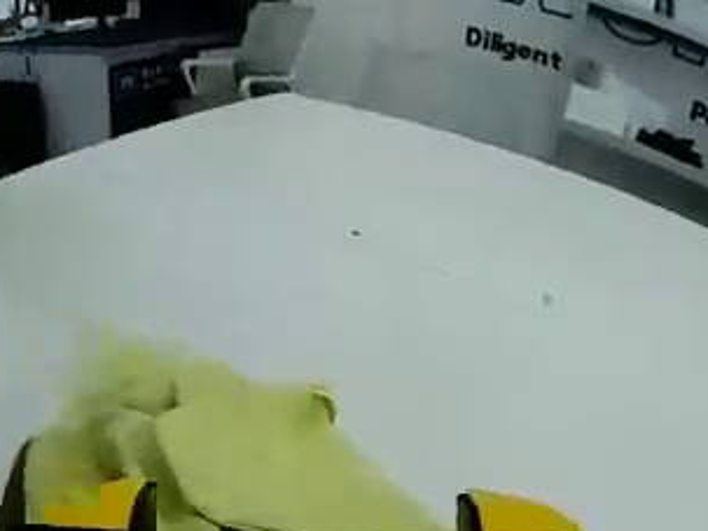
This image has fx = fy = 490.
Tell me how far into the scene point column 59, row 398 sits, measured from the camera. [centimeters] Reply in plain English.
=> Close to 29 cm.
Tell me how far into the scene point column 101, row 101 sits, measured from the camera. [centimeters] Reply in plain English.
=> Close to 195 cm.
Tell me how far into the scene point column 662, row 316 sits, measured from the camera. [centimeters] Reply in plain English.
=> Close to 52 cm.
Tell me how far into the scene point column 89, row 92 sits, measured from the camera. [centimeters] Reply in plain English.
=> Close to 195 cm.
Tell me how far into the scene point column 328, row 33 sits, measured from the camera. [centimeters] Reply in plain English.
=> Close to 252 cm.
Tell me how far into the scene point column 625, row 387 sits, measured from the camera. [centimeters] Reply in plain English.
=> Close to 40 cm.
